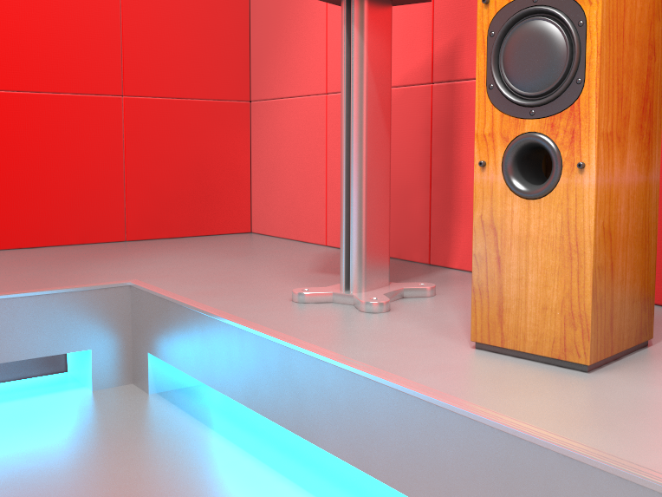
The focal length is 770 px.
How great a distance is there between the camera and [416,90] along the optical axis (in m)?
2.14

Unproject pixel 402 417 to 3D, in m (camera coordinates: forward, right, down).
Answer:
(1.06, 0.10, 0.23)

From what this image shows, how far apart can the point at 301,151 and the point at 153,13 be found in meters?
0.70

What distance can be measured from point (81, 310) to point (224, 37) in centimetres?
138

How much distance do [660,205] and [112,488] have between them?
1183mm

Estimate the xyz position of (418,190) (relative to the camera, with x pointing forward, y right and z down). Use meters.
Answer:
(2.16, 0.25, -0.16)

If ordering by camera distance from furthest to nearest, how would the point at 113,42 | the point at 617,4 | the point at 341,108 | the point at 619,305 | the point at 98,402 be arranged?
the point at 113,42, the point at 98,402, the point at 341,108, the point at 619,305, the point at 617,4

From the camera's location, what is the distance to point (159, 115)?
2.69 m

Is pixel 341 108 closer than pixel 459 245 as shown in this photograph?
Yes

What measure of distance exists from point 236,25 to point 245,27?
0.13 feet

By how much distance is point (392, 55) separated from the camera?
7.25ft

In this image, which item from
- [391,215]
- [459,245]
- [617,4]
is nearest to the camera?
[617,4]

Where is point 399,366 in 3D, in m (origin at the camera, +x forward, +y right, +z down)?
(1.15, 0.10, 0.17)

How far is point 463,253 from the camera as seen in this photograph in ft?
6.70

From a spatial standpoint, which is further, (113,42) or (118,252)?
(113,42)

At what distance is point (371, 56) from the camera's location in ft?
5.15

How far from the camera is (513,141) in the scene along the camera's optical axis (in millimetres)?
1159

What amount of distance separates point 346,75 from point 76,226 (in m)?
1.36

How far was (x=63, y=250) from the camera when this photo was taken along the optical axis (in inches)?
96.1

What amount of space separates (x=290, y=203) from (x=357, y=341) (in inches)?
57.6

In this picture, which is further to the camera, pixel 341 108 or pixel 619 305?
pixel 341 108

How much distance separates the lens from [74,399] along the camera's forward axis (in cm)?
177

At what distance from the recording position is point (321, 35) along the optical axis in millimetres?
2487
